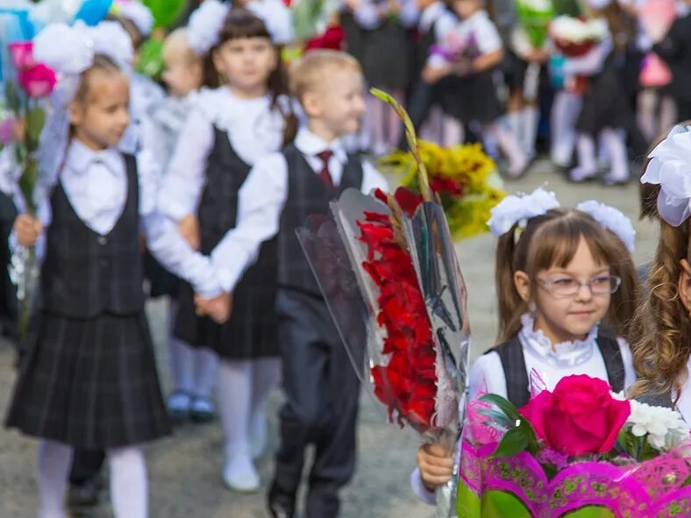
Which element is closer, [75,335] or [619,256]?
[619,256]

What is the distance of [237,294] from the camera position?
18.2ft

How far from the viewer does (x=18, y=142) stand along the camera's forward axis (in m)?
4.89

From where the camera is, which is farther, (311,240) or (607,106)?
(607,106)

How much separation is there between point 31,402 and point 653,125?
903 cm

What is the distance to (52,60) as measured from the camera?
4533 millimetres

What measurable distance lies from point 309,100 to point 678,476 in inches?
125

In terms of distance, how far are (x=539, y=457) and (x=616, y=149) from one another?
9859 millimetres

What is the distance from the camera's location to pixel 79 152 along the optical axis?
4640 millimetres

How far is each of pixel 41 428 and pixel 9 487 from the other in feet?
3.40

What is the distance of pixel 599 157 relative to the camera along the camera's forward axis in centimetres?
1273

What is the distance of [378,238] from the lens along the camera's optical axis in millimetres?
3039

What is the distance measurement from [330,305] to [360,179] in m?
1.65

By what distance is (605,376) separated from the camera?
3.47 m

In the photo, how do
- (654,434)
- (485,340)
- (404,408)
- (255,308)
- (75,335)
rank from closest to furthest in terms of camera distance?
1. (654,434)
2. (404,408)
3. (75,335)
4. (255,308)
5. (485,340)

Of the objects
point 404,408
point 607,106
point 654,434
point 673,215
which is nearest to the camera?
point 654,434

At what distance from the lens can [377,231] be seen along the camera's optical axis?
303 cm

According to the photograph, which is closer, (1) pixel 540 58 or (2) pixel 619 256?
(2) pixel 619 256

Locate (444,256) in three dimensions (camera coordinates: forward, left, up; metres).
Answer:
(2.71, -0.19, 0.00)

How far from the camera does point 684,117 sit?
11.7 metres

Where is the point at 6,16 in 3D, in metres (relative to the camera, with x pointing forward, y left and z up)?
(4.93, 1.15, 0.83)

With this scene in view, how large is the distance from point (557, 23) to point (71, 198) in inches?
323

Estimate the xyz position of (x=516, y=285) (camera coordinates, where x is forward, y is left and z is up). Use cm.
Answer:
(366, -44, -7)
